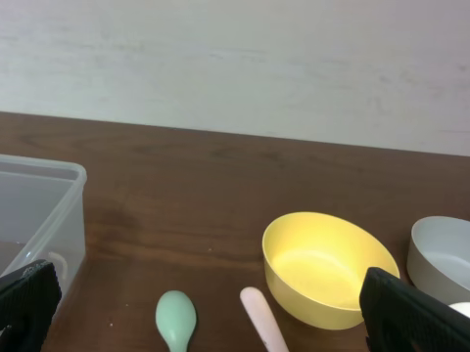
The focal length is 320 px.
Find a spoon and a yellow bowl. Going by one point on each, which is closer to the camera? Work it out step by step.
Spoon: pixel (175, 314), depth ≈ 26.4 cm
Yellow bowl: pixel (321, 252), depth ≈ 34.5 cm
Compare the depths: 26.4 < 34.5
Answer: spoon
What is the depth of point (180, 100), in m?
0.575
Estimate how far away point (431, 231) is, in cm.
36.2
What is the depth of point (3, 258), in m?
0.308
